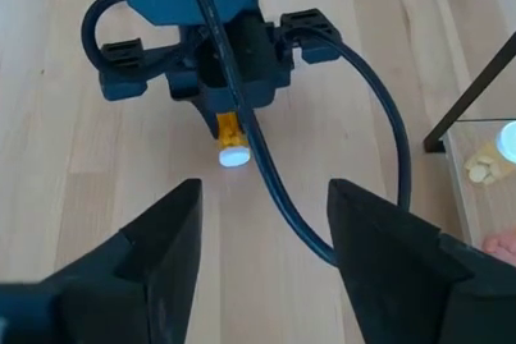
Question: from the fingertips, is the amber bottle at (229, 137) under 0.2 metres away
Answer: No.

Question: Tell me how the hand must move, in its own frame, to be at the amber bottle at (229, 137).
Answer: Left by 0.007 metres / down by 0.069 metres / forward by 0.229 metres.

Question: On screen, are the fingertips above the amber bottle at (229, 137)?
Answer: No.

